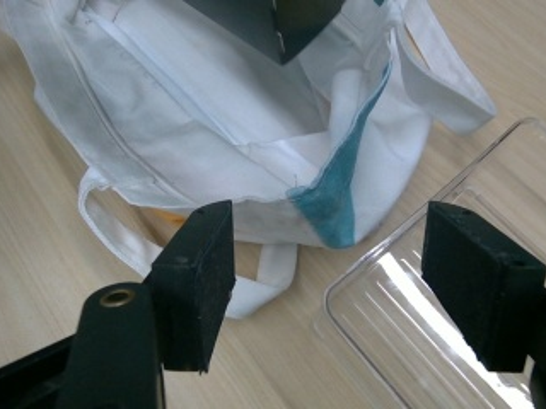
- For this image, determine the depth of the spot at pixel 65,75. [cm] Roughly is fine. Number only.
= 26
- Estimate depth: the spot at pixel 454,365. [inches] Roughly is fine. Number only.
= 8
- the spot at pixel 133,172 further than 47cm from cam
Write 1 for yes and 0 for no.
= 0
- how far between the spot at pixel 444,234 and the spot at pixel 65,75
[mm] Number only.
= 269
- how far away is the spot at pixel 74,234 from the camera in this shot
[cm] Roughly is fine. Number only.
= 25
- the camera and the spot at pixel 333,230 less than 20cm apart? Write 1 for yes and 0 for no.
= 1
